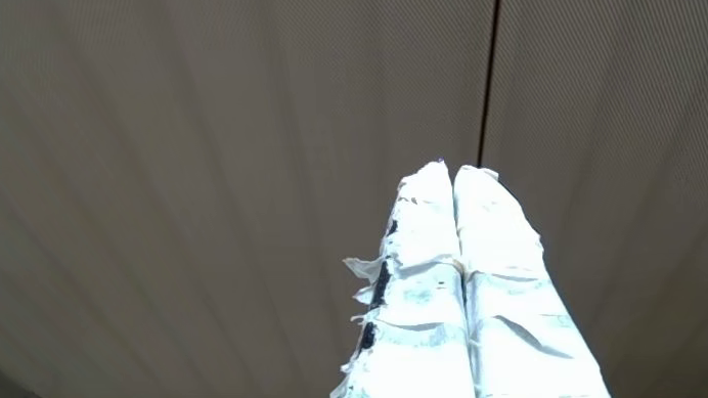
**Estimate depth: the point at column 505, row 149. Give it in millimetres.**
The camera is 343 millimetres from the point at column 505, row 149.

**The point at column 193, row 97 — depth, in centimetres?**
About 31.9 centimetres from the camera.

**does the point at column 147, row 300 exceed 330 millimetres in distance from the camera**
Yes

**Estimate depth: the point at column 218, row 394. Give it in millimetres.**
Estimated at 623 millimetres.

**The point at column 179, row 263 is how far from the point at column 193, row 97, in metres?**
About 0.153 metres apart.

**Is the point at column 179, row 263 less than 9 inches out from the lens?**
No

